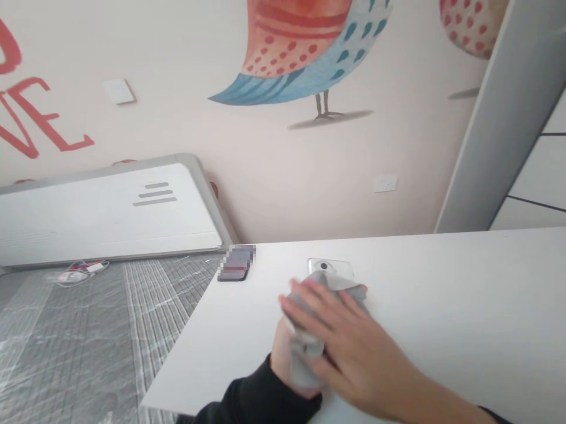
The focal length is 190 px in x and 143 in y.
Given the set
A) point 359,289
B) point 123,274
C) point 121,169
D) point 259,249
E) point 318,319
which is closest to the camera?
point 318,319

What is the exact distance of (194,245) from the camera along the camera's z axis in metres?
0.82

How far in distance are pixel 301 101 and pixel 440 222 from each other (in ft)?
3.06

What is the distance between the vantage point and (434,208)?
94.1 centimetres

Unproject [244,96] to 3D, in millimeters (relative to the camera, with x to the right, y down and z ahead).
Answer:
(-139, -536, 658)

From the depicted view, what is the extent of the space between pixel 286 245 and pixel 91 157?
95.1cm

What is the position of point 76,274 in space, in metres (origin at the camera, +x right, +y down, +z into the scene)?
(-1.027, 0.416, 0.823)

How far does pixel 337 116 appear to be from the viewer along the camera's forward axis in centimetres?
72.4

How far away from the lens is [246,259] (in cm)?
52.6

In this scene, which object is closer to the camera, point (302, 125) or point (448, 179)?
point (302, 125)

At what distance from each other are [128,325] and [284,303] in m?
0.68

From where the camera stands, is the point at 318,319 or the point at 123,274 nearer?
the point at 318,319

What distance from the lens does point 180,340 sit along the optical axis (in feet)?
1.10

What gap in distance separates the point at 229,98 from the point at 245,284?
0.80 metres

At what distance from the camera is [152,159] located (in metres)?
0.69

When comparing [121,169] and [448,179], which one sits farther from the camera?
[448,179]

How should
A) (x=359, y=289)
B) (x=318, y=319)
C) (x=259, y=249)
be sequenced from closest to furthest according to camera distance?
(x=318, y=319)
(x=359, y=289)
(x=259, y=249)

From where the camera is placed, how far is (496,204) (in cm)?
74.6

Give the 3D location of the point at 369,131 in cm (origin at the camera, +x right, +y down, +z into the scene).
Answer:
(33.1, -41.4, 77.3)

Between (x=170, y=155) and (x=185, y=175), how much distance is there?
0.372 ft

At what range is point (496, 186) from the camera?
28.68 inches

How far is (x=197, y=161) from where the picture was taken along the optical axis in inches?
26.62

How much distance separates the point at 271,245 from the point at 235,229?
0.38 meters
